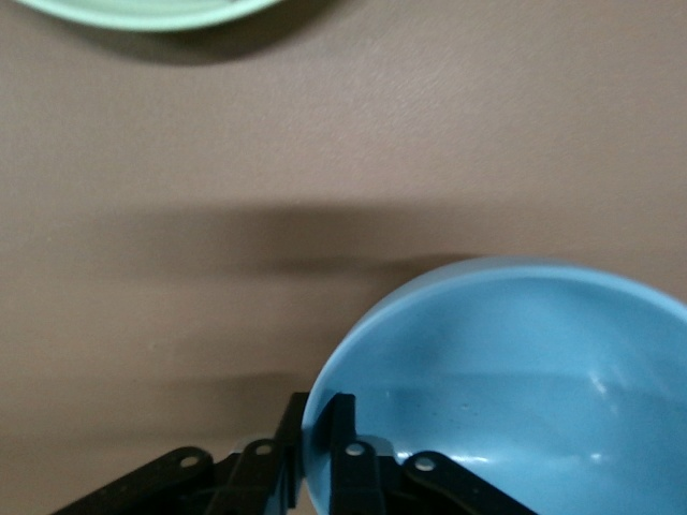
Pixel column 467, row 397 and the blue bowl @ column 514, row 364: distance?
24 mm
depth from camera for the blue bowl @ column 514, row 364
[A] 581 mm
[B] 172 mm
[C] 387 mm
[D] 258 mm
[B] 172 mm
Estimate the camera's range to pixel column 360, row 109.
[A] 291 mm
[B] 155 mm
[B] 155 mm
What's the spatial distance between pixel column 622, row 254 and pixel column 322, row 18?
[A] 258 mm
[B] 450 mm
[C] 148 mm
[C] 148 mm
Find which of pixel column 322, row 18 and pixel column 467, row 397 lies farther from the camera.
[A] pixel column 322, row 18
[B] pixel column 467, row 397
[B] pixel column 467, row 397
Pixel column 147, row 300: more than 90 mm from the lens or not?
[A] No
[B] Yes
[B] Yes
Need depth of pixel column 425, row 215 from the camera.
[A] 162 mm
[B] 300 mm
[A] 162 mm
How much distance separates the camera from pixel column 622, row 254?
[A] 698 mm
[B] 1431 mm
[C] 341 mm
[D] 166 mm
[D] 166 mm
